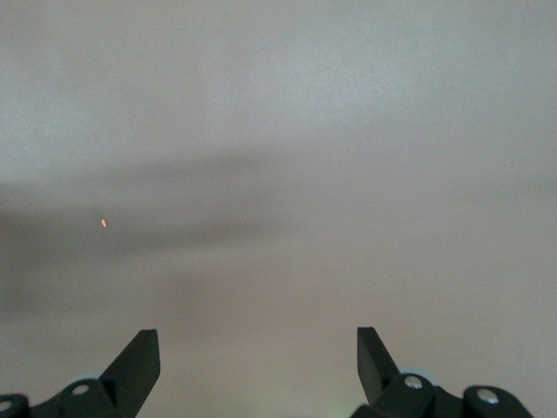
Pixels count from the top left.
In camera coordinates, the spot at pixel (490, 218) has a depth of 55 centimetres.
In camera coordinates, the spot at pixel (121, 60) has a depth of 49 centimetres.
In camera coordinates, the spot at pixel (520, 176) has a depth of 54 centimetres.
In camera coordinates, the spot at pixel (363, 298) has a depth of 60 centimetres.
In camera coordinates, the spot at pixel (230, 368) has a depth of 64 centimetres.
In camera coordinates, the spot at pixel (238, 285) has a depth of 59 centimetres.
